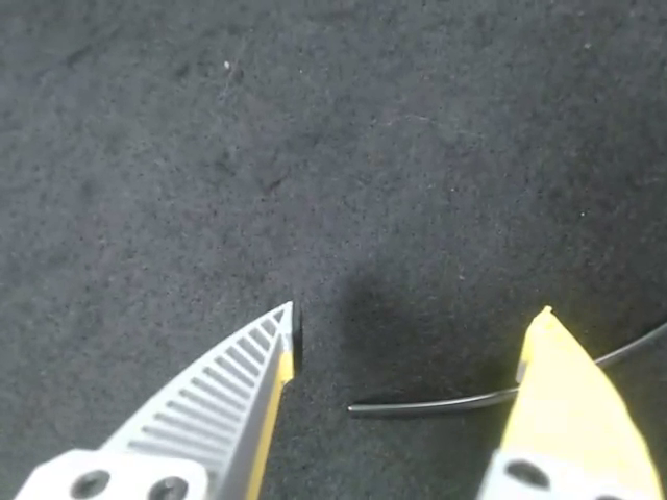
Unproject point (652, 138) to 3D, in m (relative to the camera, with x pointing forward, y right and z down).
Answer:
(0.140, 0.097, -0.031)

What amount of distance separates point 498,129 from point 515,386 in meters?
0.08

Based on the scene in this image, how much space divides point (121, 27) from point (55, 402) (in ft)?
0.39

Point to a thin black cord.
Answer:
(440,405)

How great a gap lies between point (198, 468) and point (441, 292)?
9.5 centimetres

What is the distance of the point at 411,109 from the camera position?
0.462 ft

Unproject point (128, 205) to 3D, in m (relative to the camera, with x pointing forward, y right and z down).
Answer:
(0.147, -0.060, -0.012)

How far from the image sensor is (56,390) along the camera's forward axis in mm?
154

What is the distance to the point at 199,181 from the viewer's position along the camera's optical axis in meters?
0.14

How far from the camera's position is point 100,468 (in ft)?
0.23

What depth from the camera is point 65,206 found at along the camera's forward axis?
147mm

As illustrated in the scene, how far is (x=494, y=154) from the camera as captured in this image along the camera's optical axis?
0.464 feet

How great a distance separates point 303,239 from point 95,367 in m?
0.08

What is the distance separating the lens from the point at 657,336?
14.6 centimetres

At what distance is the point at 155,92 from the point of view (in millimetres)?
142
